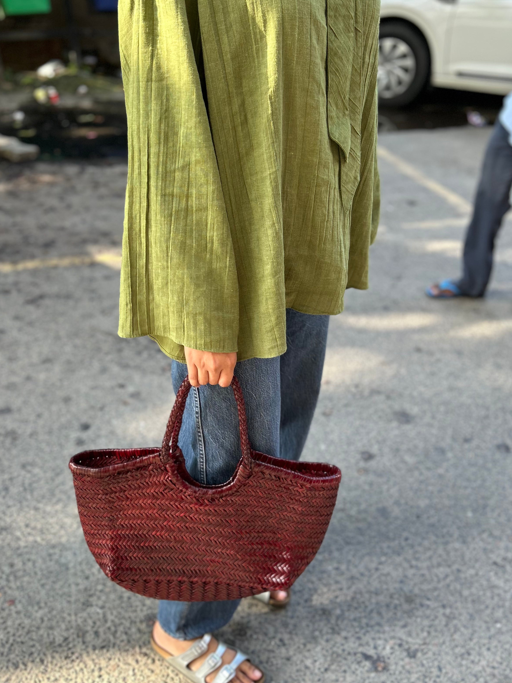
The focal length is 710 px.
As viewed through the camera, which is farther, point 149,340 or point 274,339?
point 149,340

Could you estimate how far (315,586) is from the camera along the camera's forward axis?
2.13 m

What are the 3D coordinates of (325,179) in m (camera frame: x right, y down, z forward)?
(0.13, -0.31, 1.37)

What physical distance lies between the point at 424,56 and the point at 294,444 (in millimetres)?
6564

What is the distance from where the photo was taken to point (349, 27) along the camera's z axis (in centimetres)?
137

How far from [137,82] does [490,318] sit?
2852mm

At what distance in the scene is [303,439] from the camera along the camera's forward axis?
76.0 inches

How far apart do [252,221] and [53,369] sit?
1993mm

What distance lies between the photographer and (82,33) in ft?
29.0

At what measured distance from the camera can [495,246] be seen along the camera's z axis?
4011 millimetres

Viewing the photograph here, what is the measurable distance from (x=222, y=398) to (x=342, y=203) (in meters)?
0.47

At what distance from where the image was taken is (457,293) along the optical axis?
12.5 feet

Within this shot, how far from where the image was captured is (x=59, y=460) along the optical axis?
254 centimetres

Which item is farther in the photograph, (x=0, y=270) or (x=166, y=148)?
(x=0, y=270)

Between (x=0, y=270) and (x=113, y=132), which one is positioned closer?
(x=0, y=270)

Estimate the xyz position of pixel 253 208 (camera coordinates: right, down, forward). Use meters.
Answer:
(0.00, -0.24, 1.29)

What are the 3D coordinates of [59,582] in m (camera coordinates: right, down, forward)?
(-0.59, 0.72, 2.07)

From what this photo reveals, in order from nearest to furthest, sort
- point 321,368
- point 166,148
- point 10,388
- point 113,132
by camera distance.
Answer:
1. point 166,148
2. point 321,368
3. point 10,388
4. point 113,132

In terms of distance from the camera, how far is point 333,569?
2.19 meters

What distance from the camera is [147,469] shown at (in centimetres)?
141

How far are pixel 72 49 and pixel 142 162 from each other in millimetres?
8482

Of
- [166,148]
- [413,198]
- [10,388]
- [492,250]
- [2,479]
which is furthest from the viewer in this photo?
[413,198]

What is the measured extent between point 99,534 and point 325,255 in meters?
0.75
